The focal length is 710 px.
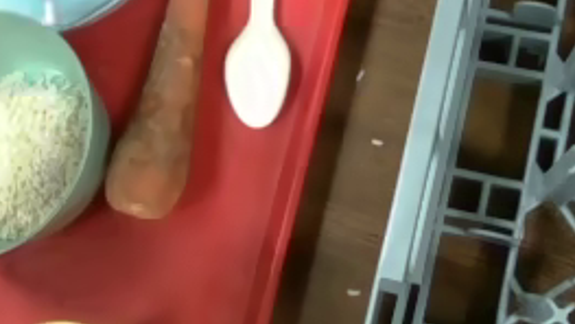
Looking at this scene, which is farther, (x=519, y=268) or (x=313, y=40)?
(x=313, y=40)

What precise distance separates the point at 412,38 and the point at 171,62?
0.119 metres

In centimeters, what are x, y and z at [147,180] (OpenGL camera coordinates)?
(-6.3, -0.8, -33.0)

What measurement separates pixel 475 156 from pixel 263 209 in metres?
0.106

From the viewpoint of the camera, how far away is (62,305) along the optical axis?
365mm

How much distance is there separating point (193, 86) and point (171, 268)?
3.54 inches

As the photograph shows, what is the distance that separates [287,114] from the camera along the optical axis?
356 millimetres

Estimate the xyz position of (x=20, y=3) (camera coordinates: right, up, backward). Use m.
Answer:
(-0.145, 0.087, -0.396)

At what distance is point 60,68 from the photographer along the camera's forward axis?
14.36 inches

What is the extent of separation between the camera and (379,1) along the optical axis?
0.358 metres

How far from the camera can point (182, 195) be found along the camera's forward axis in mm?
361

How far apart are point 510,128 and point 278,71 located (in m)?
0.117

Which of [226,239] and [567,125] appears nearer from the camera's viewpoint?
[567,125]

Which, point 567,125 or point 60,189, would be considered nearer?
point 567,125

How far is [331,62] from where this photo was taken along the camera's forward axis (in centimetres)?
34.2

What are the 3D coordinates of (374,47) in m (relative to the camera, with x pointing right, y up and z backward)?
(0.044, 0.058, -0.354)

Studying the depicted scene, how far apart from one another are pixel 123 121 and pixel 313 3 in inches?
4.56

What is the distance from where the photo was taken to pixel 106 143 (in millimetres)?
351

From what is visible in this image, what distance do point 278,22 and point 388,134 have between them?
0.082 metres

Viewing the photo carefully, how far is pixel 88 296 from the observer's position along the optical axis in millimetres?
363

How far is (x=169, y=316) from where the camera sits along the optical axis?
35.2 centimetres
